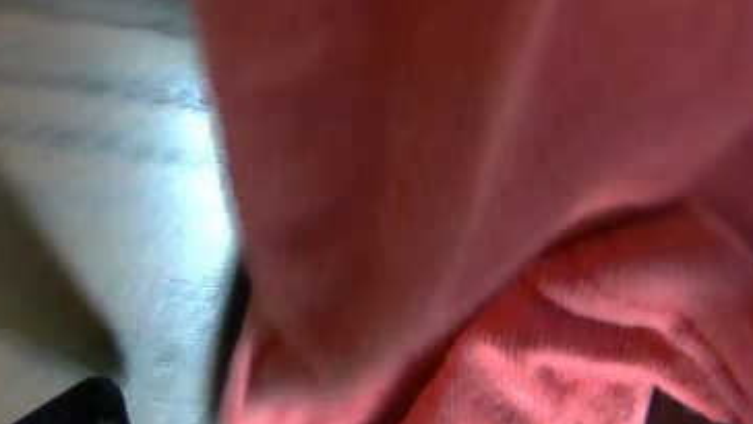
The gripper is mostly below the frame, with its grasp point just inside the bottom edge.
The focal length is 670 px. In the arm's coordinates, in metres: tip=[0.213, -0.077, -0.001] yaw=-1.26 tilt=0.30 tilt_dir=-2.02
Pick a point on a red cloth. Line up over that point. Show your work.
Red cloth: at (625, 54)
Where the gripper would land: (380, 400)
Gap right in the picture ~ 0.025 m
Gap up in the picture ~ 0.053 m
Picture right, in the arm's axes = (cos(yaw), sin(yaw)) = (cos(-1.26), sin(-1.26)) = (0.306, -0.952)
Picture up, in the arm's axes = (-sin(yaw), cos(yaw)) = (0.952, 0.306)
Move = gap right * picture right + gap up * picture up = 0.025 * (0.306, -0.952) + 0.053 * (0.952, 0.306) = (0.058, -0.008) m
New position = tip + move = (0.213, -0.077) + (0.058, -0.008) = (0.271, -0.085) m
Length of the move = sqrt(0.058**2 + (-0.008)**2) = 0.059 m
Lined up before moving (within 0.02 m)? 0.059 >= 0.02, so no
